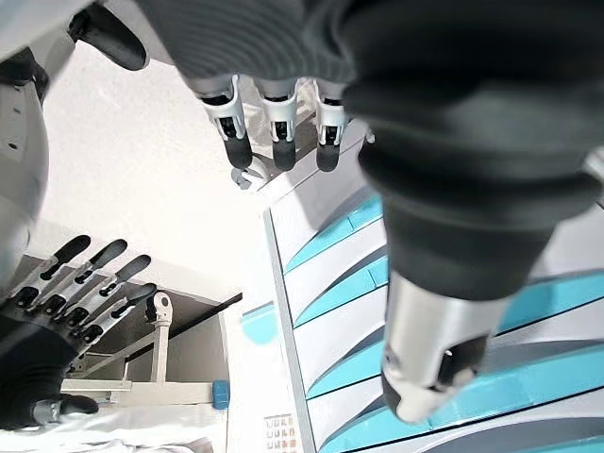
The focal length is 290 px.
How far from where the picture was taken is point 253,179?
81.6cm

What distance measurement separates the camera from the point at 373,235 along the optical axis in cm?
50.2

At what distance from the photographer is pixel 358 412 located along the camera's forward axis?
1.319 feet

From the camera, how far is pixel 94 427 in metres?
0.915

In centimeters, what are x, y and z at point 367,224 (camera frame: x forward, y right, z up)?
(52.1, 12.9, 4.6)

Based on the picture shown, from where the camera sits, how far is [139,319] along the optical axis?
4.963ft

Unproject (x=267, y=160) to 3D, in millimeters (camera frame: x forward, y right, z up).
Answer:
(889, -89, 273)

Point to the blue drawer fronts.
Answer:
[340,283]

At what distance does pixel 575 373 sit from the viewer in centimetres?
28.6

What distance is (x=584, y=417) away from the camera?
0.884ft

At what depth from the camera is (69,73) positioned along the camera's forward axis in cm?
64.8

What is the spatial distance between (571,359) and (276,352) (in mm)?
475

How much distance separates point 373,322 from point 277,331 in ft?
0.867

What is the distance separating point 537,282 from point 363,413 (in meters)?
0.270
